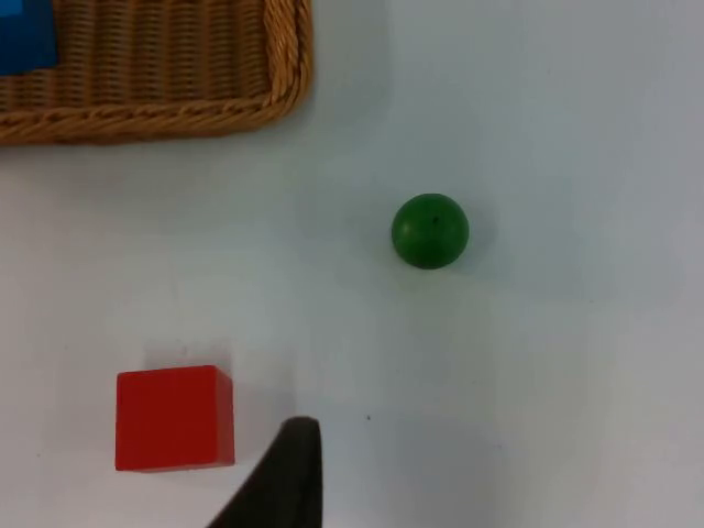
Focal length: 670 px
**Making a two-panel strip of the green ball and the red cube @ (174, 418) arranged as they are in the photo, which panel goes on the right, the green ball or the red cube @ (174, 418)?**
the green ball

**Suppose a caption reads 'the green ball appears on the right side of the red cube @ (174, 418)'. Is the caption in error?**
no

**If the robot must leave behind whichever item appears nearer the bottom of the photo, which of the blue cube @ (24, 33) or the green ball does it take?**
the blue cube

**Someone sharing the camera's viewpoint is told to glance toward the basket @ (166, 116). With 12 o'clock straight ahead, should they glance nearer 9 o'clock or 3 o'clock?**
9 o'clock

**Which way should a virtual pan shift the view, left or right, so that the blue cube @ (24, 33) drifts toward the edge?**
right

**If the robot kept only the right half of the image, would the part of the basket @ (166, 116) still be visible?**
no

